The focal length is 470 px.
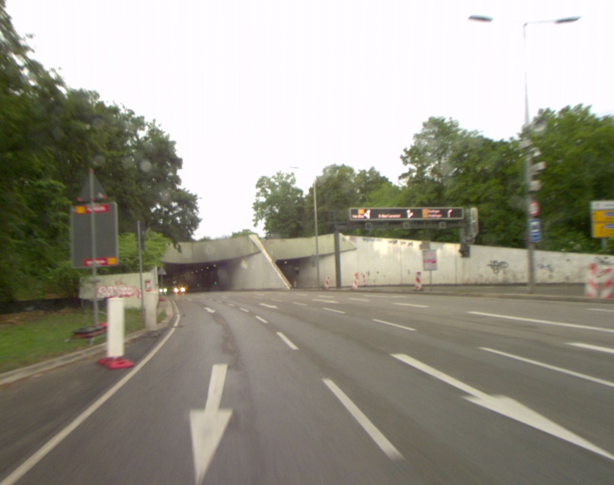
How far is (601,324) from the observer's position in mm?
11913

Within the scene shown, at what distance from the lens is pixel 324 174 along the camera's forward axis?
77395mm

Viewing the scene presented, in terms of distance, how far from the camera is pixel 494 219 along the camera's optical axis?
46993 mm

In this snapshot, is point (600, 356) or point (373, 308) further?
point (373, 308)

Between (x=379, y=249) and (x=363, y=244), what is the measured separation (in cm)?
399

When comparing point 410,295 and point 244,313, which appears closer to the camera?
point 244,313

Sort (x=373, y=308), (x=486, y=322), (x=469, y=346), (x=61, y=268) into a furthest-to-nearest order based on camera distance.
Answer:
(x=61, y=268) → (x=373, y=308) → (x=486, y=322) → (x=469, y=346)

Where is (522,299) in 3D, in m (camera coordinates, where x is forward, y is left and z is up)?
(19.07, -7.67, -2.21)

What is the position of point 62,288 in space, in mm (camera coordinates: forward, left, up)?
(21565, 12277, -2231)

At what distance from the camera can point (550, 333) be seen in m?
10.8

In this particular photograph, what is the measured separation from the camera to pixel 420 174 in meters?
56.3

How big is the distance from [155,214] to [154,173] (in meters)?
20.9

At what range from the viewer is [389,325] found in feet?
42.4

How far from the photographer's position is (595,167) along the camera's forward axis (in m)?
36.8

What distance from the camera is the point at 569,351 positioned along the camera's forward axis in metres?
8.78

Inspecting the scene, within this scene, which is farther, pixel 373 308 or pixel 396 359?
pixel 373 308

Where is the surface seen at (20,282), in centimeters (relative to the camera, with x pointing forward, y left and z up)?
(1921, 1298, -176)

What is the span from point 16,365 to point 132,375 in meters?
2.15

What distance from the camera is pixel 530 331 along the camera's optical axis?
36.7 feet

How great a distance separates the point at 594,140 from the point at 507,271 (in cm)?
1073

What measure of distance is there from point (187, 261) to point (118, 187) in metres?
45.9

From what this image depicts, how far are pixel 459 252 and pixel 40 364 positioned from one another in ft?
140

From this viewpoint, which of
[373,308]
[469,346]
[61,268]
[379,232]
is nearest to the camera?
[469,346]
